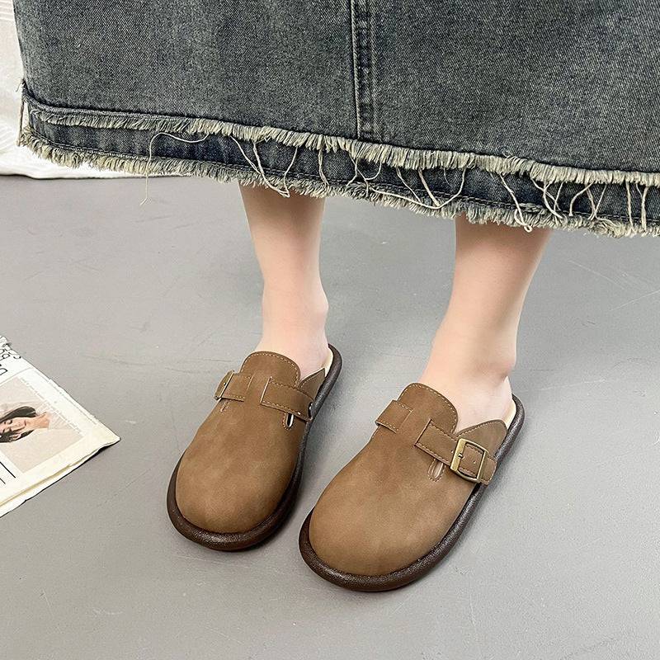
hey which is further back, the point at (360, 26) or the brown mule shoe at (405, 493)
the brown mule shoe at (405, 493)
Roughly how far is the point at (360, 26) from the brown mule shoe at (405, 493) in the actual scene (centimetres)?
35.8 centimetres
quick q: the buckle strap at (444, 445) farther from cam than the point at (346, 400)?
no
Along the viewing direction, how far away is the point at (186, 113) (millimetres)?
774 millimetres
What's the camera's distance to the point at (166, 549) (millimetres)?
878 millimetres
